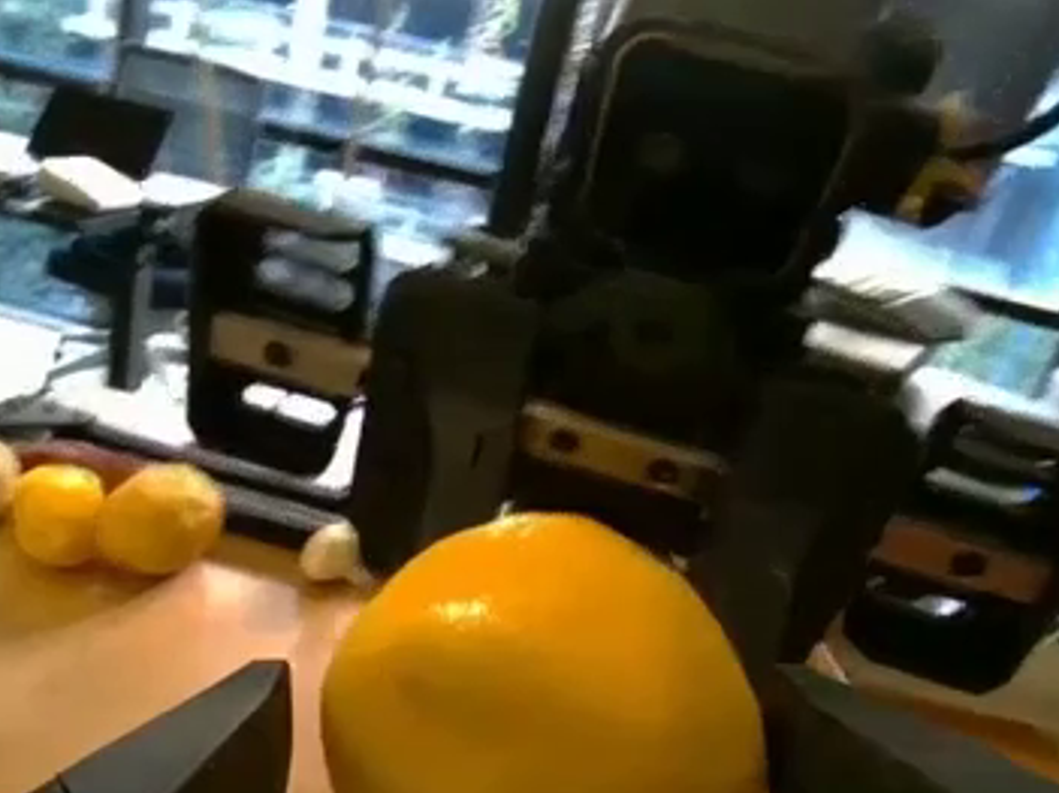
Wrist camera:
distance camera to the orange fruit at (541,710) (centimetres):
9.5
estimated width of the yellow lemon at (161,526) (centimetres):
6.6
Distance (the yellow lemon at (161,526), the orange fruit at (541,710)) (centimetres):
46.3
lens-to-yellow lemon at (161,526) distance (centimetres):
52.8
